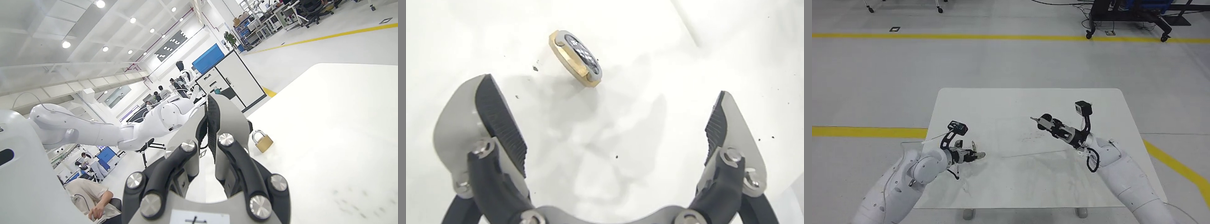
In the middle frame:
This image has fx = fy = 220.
In reality, the lock @ x=575, y=60 is 0.8 inches wide.
The longest visible dimension of the lock @ x=575, y=60 is 1.8 inches.
The distance between the camera and the lock @ x=575, y=60 comes out to 5.9 inches.
